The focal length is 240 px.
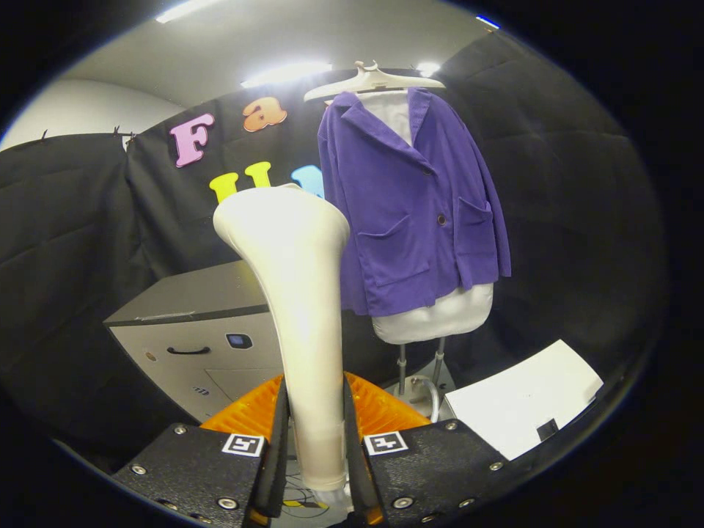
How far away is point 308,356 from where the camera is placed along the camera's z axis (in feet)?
0.38

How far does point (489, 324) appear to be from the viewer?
1.03m

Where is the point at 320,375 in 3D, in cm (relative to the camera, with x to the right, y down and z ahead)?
(-1.5, 6.6, 11.2)

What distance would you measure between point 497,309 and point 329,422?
1140 mm

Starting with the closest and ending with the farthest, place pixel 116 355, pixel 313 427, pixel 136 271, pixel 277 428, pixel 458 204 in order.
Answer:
pixel 277 428, pixel 313 427, pixel 458 204, pixel 116 355, pixel 136 271

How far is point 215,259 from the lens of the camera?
936 mm

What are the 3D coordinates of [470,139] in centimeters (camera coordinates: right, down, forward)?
(26.1, -29.6, 39.4)

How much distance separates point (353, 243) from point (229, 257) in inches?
27.44

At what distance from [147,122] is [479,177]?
6.842 ft

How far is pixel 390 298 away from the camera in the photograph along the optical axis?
484 millimetres

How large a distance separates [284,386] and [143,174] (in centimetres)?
126.4

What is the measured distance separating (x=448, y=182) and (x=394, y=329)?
369mm

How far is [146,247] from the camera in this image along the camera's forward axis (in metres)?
0.81

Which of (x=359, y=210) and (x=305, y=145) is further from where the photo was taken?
(x=305, y=145)

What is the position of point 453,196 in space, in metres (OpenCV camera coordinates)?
(0.204, -0.150, 0.428)

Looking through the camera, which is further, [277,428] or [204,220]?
[204,220]

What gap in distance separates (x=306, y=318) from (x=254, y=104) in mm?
1216

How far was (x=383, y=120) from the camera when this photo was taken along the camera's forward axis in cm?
40.7

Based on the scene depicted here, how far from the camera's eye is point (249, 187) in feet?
3.04

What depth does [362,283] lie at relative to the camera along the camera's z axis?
52.6cm

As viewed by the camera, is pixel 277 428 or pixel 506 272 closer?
pixel 277 428

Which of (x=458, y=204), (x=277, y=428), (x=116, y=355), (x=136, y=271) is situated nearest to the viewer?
(x=277, y=428)

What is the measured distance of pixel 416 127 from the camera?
1.327ft
